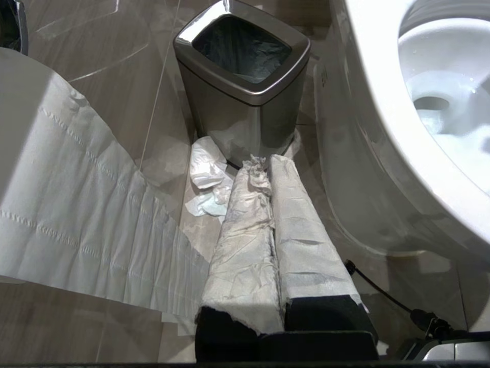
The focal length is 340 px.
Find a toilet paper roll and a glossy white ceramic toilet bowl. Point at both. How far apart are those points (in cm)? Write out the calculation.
Toilet paper roll: at (36, 208), depth: about 14.8 cm
Glossy white ceramic toilet bowl: at (438, 83), depth: about 58.2 cm
Difference in the image plane: about 47.5 cm
Depth difference = 58.2 - 14.8 = 43.4 cm
Straight-line distance = sqrt(difference in the image plane^2 + depth difference^2) = sqrt(47.5^2 + 43.4^2) = 64.3 cm
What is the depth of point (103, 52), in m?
0.381
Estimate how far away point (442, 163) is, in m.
0.339
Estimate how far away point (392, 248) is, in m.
0.691
